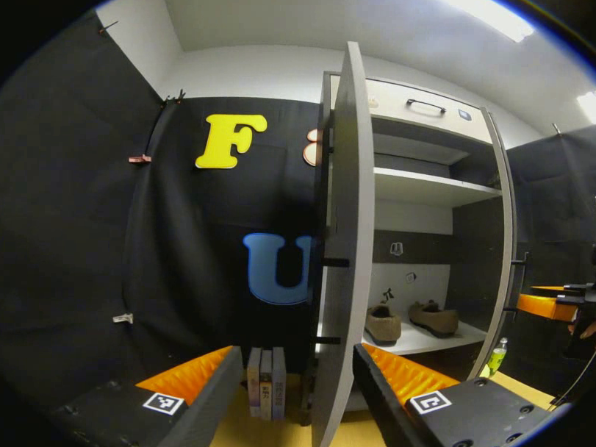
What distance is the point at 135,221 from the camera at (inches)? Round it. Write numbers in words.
twenty-nine inches
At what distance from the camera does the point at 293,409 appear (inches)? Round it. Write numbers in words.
twenty inches
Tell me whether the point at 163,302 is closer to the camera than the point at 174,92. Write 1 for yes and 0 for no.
1
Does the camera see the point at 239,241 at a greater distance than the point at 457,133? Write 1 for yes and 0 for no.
1
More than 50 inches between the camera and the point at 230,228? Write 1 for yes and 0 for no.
0
